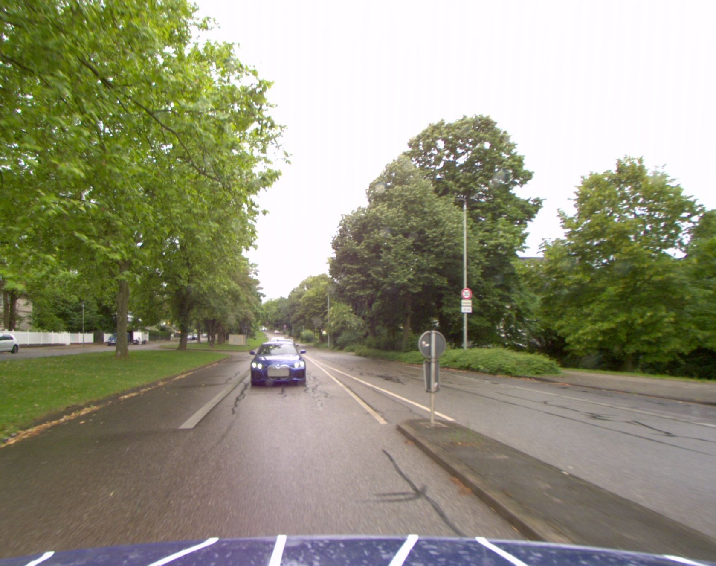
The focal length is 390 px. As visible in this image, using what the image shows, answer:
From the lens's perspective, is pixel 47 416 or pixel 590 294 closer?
pixel 47 416

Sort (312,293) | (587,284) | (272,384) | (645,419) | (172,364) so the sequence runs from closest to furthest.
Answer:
(645,419), (272,384), (172,364), (587,284), (312,293)

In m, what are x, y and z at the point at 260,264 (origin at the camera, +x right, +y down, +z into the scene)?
(-15.34, -2.77, 58.70)

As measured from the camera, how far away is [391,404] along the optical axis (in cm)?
950

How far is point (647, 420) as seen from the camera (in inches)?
362

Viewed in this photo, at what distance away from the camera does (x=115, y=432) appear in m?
6.26

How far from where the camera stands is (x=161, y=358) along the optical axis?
21.5 meters

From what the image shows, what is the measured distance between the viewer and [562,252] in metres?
23.2

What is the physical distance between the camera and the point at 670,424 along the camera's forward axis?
9.00 metres

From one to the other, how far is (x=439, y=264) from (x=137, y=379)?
19.1 m

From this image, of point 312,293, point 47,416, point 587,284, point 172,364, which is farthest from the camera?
point 312,293

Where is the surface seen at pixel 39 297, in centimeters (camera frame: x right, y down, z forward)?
(-3273, 108, 3452)

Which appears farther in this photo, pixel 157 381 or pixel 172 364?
pixel 172 364

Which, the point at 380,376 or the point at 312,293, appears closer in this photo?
the point at 380,376

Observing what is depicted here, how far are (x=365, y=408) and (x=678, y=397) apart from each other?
31.9ft

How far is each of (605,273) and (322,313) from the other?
40.7 meters

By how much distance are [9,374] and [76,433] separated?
829 centimetres

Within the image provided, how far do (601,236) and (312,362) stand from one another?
1682cm

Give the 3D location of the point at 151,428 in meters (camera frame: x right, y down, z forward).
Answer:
(-4.02, 2.77, 6.61)

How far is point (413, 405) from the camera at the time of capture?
31.0 feet

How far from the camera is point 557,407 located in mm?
10466

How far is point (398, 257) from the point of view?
85.8 ft

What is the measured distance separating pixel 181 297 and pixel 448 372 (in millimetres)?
22085
